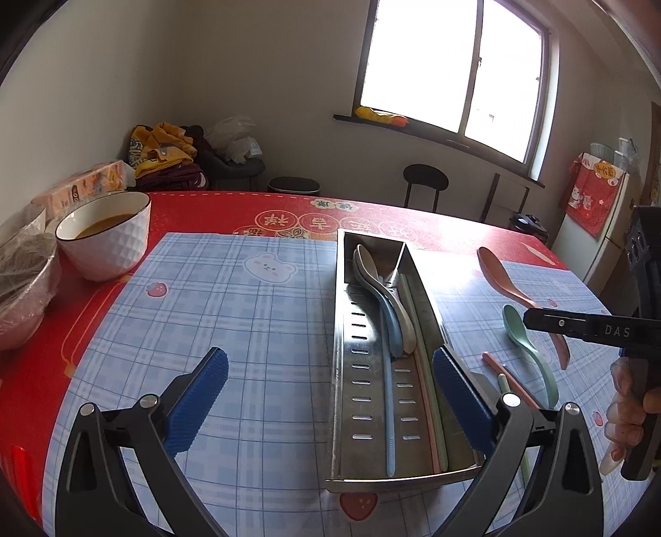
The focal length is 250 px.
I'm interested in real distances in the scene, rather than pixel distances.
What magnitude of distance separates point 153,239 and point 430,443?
0.415 metres

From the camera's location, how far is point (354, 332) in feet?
0.765

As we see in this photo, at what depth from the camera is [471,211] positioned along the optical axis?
1.366 metres

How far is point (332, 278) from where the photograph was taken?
0.983 feet

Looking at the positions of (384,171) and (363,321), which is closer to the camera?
(363,321)

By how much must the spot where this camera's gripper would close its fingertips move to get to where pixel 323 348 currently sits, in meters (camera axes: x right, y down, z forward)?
(-0.004, 0.029, 0.083)

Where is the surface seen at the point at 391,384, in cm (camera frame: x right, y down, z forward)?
(5.0, 8.8, 18.7)

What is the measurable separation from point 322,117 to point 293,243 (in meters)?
0.956

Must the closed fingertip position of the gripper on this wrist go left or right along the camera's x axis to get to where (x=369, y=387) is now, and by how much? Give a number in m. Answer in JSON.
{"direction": "right", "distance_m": 0.033}

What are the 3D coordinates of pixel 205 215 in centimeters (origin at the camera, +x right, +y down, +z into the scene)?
(-21.4, -10.4, 39.8)

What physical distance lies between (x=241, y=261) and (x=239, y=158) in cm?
75.5

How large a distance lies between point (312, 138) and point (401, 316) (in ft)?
3.576

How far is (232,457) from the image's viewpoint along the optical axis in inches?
4.86

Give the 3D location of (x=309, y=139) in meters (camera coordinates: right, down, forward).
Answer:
(-0.089, -0.635, 1.069)

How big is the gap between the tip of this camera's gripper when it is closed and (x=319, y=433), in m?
0.076

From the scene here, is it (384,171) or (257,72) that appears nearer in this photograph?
(257,72)

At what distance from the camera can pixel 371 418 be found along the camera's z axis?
163mm

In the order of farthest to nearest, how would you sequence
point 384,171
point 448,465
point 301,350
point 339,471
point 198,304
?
point 384,171, point 198,304, point 301,350, point 448,465, point 339,471

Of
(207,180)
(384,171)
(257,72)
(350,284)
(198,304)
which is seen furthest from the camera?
(384,171)

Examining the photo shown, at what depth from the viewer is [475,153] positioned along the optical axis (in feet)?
3.797

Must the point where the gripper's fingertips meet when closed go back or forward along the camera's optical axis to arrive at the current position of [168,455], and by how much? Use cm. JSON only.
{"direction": "back", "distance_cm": 8.8}

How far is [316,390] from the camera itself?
17.8 centimetres

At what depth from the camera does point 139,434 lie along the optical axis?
1.79 inches

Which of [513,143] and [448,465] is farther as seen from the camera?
[513,143]

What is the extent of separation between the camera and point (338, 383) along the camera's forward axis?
0.471ft

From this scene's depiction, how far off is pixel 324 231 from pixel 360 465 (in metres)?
0.334

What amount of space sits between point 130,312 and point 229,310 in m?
0.111
